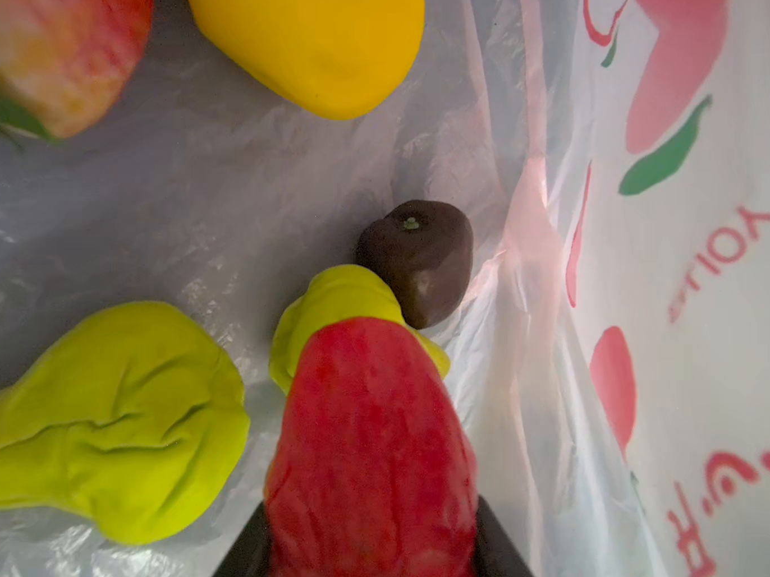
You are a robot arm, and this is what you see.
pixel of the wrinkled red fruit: (370, 439)
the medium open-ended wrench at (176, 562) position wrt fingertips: Not visible.
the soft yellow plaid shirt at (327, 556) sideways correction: Can't see any soft yellow plaid shirt.
